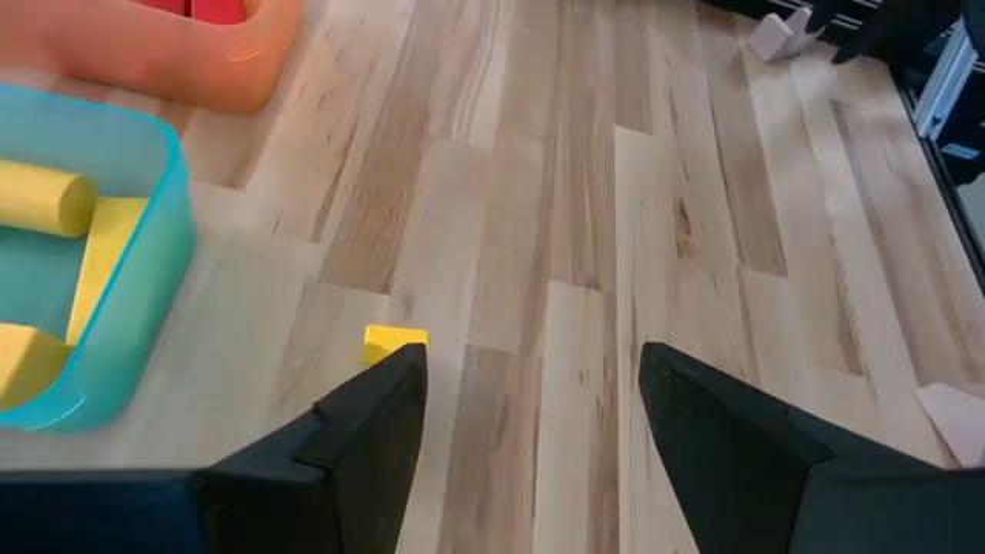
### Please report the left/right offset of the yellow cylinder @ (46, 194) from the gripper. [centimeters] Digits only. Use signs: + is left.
20.8

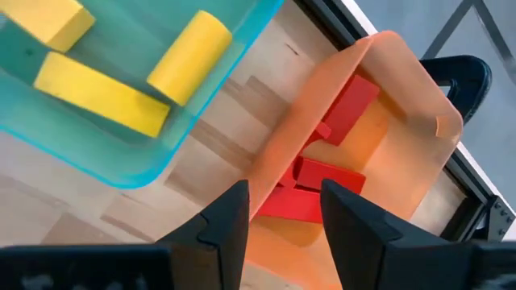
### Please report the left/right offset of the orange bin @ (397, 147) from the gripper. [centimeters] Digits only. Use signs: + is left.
-12.5

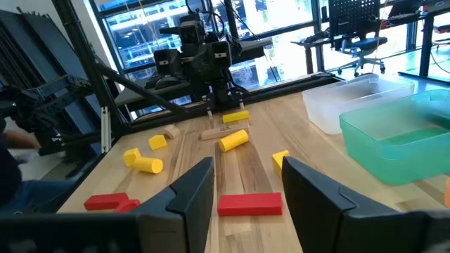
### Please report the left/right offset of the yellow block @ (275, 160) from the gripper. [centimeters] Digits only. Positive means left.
-6.4

